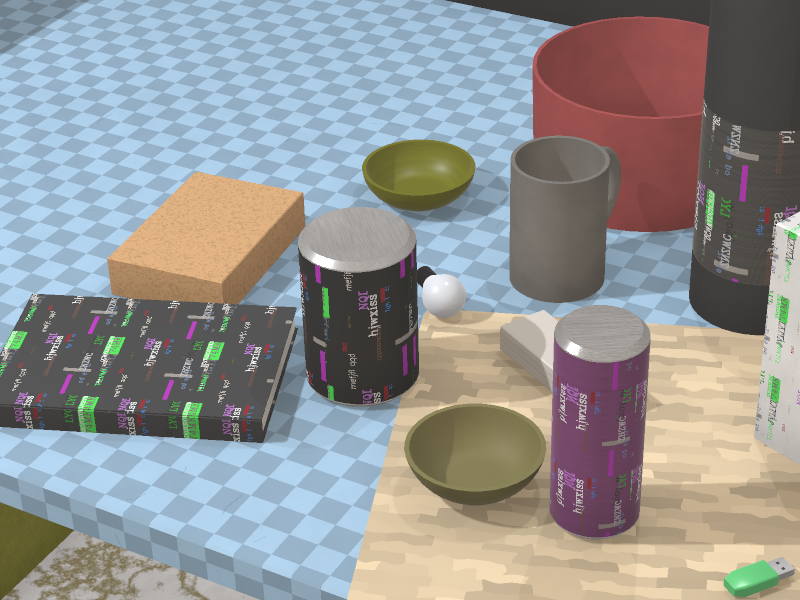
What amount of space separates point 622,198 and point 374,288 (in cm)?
28.4

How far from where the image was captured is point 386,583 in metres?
1.05

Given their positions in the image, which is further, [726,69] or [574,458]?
[726,69]

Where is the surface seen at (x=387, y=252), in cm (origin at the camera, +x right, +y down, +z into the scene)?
(-0.8, -2.9, 113.5)

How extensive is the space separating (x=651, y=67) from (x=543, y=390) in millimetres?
375

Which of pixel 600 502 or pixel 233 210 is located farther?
pixel 233 210

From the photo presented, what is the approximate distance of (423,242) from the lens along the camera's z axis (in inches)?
53.27

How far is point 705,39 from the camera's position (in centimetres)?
143.0

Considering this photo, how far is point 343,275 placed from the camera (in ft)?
3.70

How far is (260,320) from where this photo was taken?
1.24 meters

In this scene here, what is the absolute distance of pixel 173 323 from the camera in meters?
1.24

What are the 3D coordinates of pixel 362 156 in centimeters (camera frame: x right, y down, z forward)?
(-3.0, -11.4, 146.3)

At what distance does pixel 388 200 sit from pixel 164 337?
0.750ft

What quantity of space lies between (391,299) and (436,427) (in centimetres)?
8.4

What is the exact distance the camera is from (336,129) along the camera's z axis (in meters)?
1.50

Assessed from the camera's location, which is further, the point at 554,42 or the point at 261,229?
the point at 554,42

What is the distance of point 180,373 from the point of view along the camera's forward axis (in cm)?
119.2
